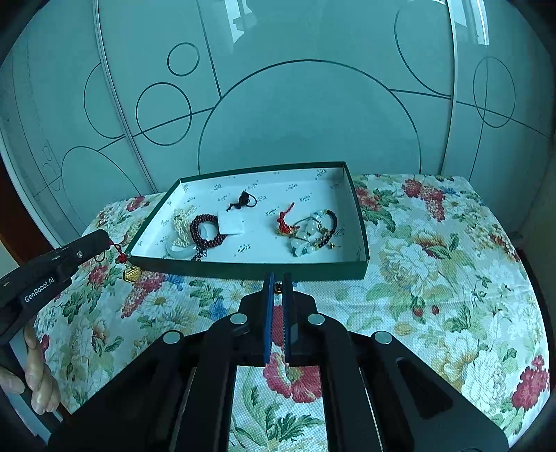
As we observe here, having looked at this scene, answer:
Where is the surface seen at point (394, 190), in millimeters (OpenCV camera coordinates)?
(200, -59, 328)

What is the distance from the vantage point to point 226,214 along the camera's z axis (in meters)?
0.325

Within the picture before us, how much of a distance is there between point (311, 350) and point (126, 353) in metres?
0.255

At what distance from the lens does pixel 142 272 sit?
10.90 inches

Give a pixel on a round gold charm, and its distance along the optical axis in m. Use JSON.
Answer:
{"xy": [131, 274], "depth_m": 0.276}

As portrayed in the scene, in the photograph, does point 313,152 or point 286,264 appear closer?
point 286,264

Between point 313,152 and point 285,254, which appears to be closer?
point 285,254

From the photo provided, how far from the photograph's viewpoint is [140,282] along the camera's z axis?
262mm

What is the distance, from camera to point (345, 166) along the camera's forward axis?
0.340m

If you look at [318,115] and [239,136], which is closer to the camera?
[318,115]

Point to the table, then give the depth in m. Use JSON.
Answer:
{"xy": [451, 278], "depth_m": 0.190}

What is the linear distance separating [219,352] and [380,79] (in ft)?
1.394

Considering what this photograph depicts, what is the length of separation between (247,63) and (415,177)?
373 mm

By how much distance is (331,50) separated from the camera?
0.264m

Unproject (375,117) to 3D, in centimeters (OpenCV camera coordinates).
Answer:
(18.1, -20.0, 33.6)

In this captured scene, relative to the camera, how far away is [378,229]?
0.888 feet

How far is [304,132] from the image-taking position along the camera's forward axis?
0.378 m

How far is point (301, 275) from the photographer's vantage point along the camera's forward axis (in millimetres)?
223

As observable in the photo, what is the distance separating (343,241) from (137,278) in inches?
11.96
